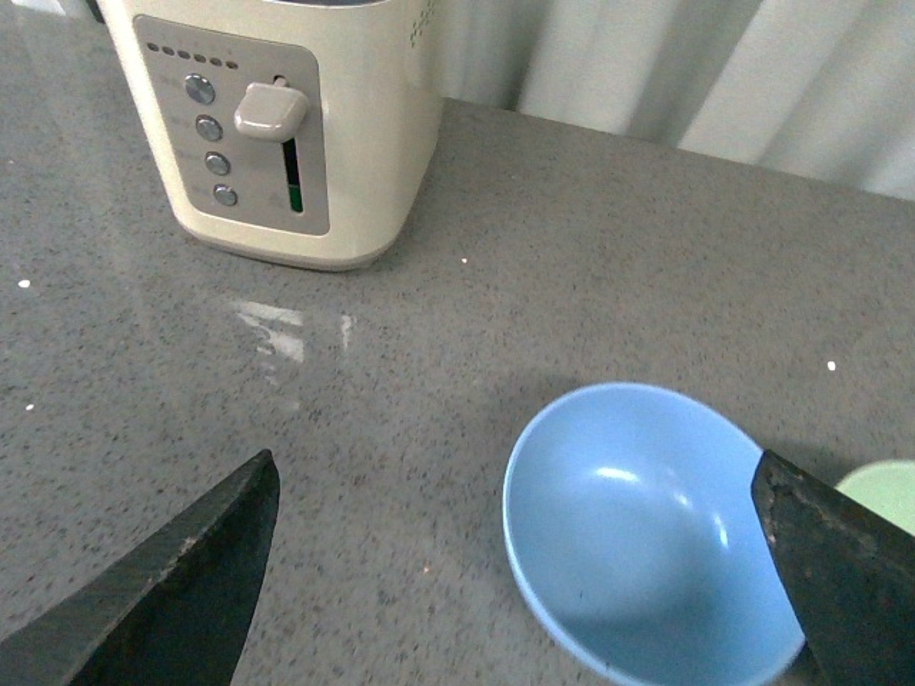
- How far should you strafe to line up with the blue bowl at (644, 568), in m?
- 0.080 m to the right.
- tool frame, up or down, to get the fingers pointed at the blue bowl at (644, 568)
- Down.
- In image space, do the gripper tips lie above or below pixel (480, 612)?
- Above.
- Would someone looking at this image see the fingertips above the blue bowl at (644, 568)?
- Yes.
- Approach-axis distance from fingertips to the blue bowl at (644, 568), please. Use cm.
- 10.5 cm.
